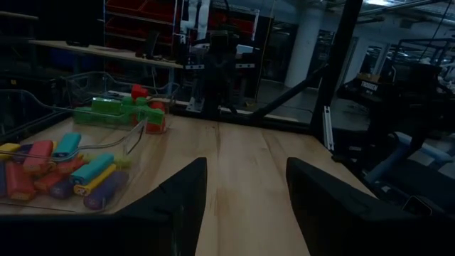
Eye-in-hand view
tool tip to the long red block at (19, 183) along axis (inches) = 6.5
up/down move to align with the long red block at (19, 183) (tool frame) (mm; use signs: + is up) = -116
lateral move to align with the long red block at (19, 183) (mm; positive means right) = -291
